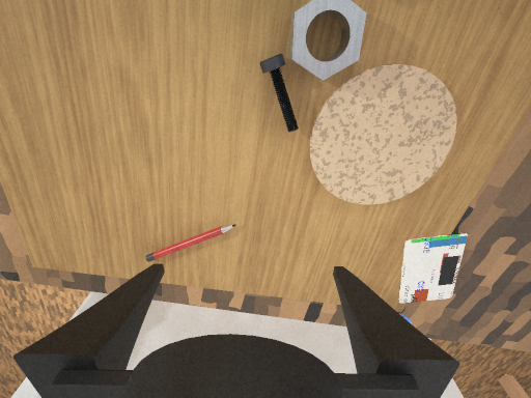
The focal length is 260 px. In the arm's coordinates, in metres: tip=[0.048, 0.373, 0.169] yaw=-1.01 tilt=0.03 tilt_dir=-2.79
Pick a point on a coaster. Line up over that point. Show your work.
Coaster: pixel (383, 134)
Where the gripper would land: (254, 207)
Gap right in the picture ~ 0.092 m
Gap up in the picture ~ 0.066 m
Picture right, in the arm's axes = (cos(yaw), sin(yaw)) = (cos(-1.01), sin(-1.01)) = (0.532, -0.847)
Picture up, in the arm's axes = (-sin(yaw), cos(yaw)) = (0.847, 0.532)
Move = gap right * picture right + gap up * picture up = 0.092 * (0.532, -0.847) + 0.066 * (0.847, 0.532) = (0.105, -0.043) m
Goal = tip + move = (0.048, 0.373) + (0.105, -0.043) = (0.153, 0.330) m
Length of the move = sqrt(0.105**2 + (-0.043)**2) = 0.113 m
Lined up already (within 0.02 m)? 0.113 >= 0.02, so no
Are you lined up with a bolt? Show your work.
Bolt: pixel (280, 88)
Where the gripper would land: (254, 207)
Gap right in the picture ~ 0.017 m
Gap up in the picture ~ 0.097 m
Picture right, in the arm's axes = (cos(yaw), sin(yaw)) = (cos(-1.01), sin(-1.01)) = (0.532, -0.847)
Picture up, in the arm's axes = (-sin(yaw), cos(yaw)) = (0.847, 0.532)
Move = gap right * picture right + gap up * picture up = 0.017 * (0.532, -0.847) + 0.097 * (0.847, 0.532) = (0.091, 0.037) m
Goal = tip + move = (0.048, 0.373) + (0.091, 0.037) = (0.139, 0.410) m
Length of the move = sqrt(0.091**2 + 0.037**2) = 0.098 m
Lined up (within 0.02 m)? 0.098 >= 0.02, so no
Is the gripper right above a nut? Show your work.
Nut: pixel (348, 35)
Where the gripper would land: (254, 207)
Gap right in the picture ~ 0.055 m
Gap up in the picture ~ 0.125 m
Picture right, in the arm's axes = (cos(yaw), sin(yaw)) = (cos(-1.01), sin(-1.01)) = (0.532, -0.847)
Picture up, in the arm's axes = (-sin(yaw), cos(yaw)) = (0.847, 0.532)
Move = gap right * picture right + gap up * picture up = 0.055 * (0.532, -0.847) + 0.125 * (0.847, 0.532) = (0.135, 0.020) m
Goal = tip + move = (0.048, 0.373) + (0.135, 0.020) = (0.183, 0.393) m
Length of the move = sqrt(0.135**2 + 0.020**2) = 0.136 m
Lined up (within 0.02 m)? 0.136 >= 0.02, so no
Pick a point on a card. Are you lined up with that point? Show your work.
Card: pixel (430, 267)
Where the gripper would land: (254, 207)
Gap right in the picture ~ 0.171 m
Gap up in the picture ~ -0.065 m
Picture right, in the arm's axes = (cos(yaw), sin(yaw)) = (cos(-1.01), sin(-1.01)) = (0.532, -0.847)
Picture up, in the arm's axes = (-sin(yaw), cos(yaw)) = (0.847, 0.532)
Move = gap right * picture right + gap up * picture up = 0.171 * (0.532, -0.847) + (-0.065) * (0.847, 0.532) = (0.036, -0.179) m
Goal = tip + move = (0.048, 0.373) + (0.036, -0.179) = (0.084, 0.194) m
Length of the move = sqrt(0.036**2 + (-0.179)**2) = 0.183 m
Lined up (within 0.02 m)? 0.183 >= 0.02, so no
